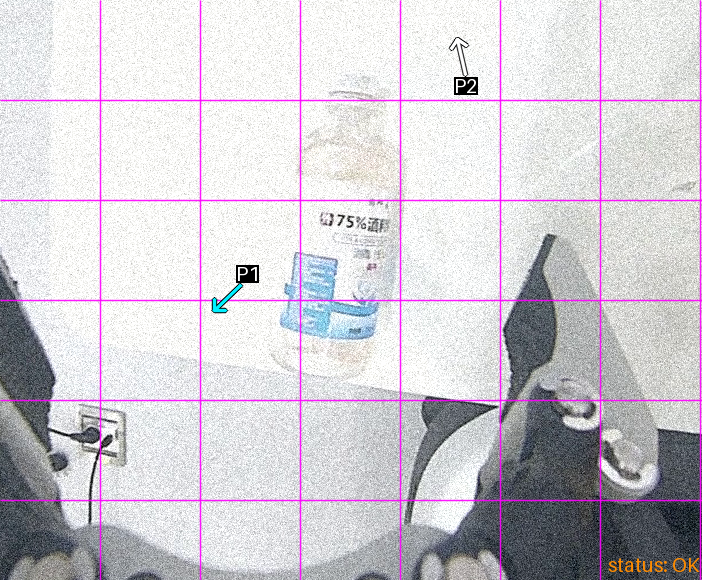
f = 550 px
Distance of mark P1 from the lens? 15.6 inches
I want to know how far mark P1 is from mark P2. 9.7 inches
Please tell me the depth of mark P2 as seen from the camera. 13.4 inches
